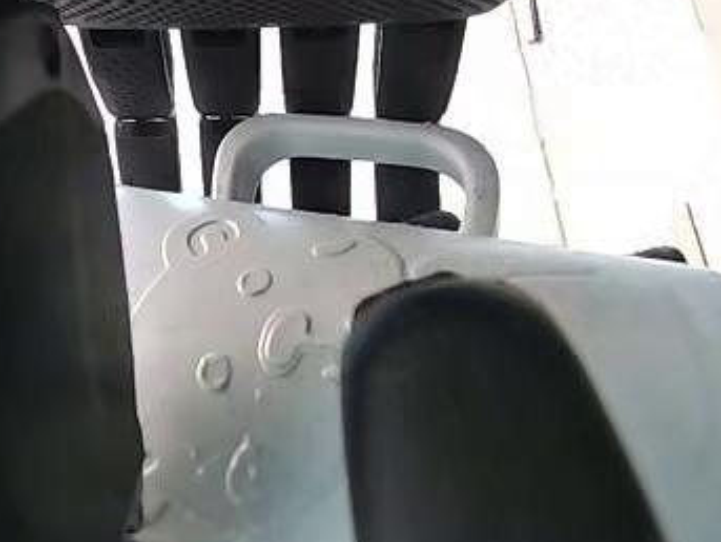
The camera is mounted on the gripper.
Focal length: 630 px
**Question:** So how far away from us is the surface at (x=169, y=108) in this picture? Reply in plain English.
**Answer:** About 13.2 centimetres from the camera.

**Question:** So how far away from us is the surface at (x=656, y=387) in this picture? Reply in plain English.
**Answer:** About 7.6 centimetres from the camera.

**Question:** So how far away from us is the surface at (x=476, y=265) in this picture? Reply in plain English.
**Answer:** About 8.6 centimetres from the camera.

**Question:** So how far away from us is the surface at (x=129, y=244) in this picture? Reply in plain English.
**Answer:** About 9.0 centimetres from the camera.

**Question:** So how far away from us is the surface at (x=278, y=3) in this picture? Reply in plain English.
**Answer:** About 7.8 centimetres from the camera.

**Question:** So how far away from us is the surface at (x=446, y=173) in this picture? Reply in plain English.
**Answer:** About 11.9 centimetres from the camera.

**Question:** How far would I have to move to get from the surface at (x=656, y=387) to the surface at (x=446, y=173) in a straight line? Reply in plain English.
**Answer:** The distance is about 5.5 centimetres.

